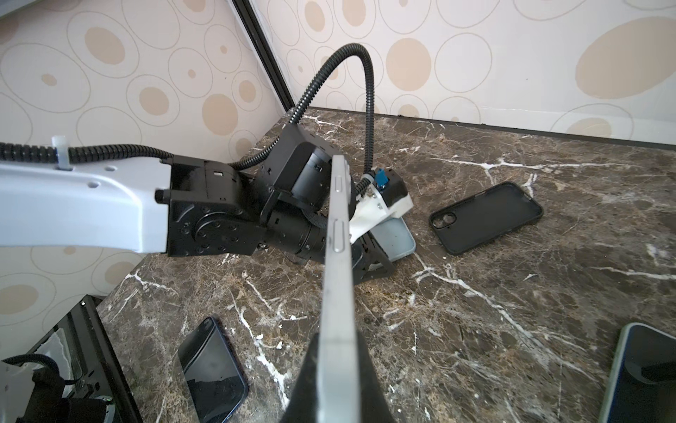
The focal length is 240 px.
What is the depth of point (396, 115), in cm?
59.2
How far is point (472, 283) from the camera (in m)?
0.320
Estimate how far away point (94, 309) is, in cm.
51.9
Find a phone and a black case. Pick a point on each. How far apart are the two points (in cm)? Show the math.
Phone: pixel (214, 378), depth ≈ 34.9 cm
Black case: pixel (501, 209), depth ≈ 36.3 cm
Offset across the image ≈ 49.2 cm
Depth offset = 36.3 − 34.9 = 1.4 cm
Distance = √(offset across the image² + depth offset²) = √(49.2² + 1.4²) = 49.2 cm
